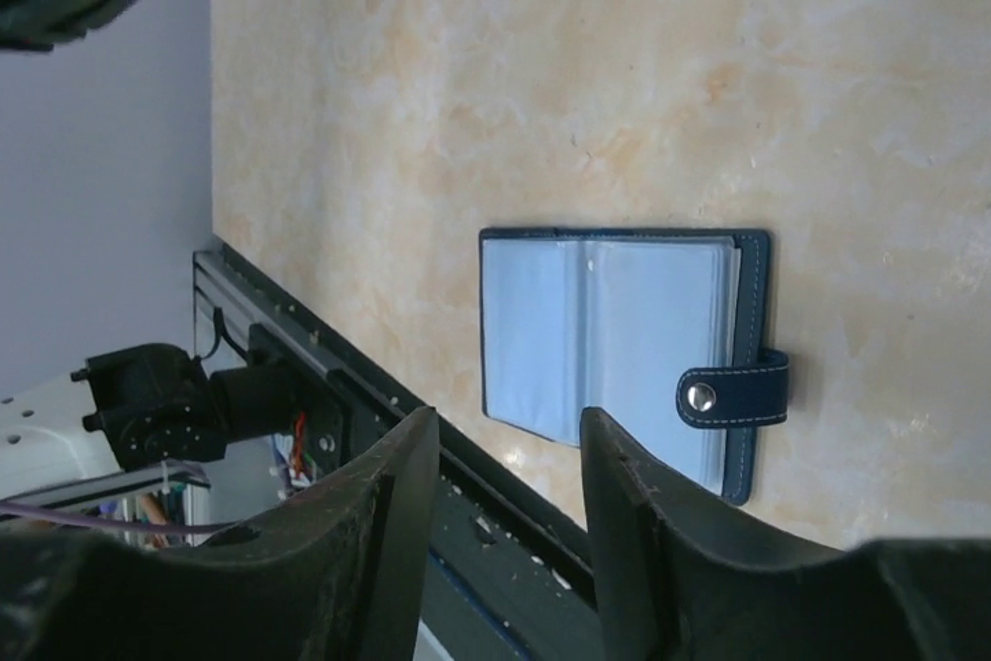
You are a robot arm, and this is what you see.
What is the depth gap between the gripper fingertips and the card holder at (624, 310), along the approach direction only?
about 8.9cm
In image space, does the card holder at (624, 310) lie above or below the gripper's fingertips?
above
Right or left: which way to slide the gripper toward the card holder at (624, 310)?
right
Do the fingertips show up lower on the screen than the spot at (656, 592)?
no
